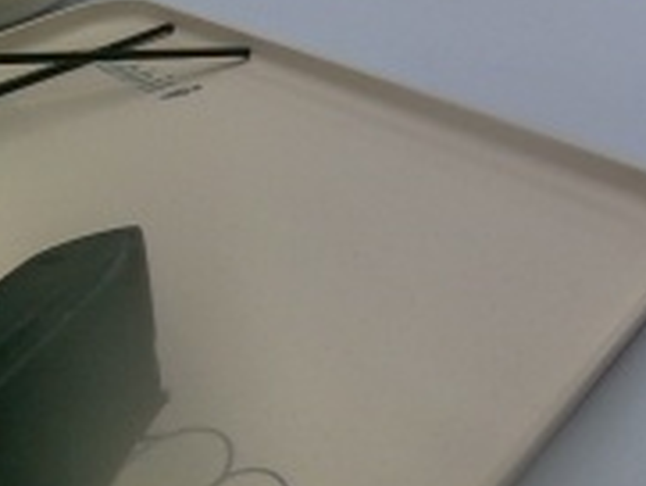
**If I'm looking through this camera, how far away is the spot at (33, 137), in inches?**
About 14.3 inches from the camera.

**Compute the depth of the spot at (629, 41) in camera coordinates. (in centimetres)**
Looks like 36.4 centimetres.

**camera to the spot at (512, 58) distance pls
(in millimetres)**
Depth: 364 millimetres.

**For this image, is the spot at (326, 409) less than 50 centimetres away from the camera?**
yep

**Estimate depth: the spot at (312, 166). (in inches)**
About 12.2 inches.

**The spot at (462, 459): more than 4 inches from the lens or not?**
yep

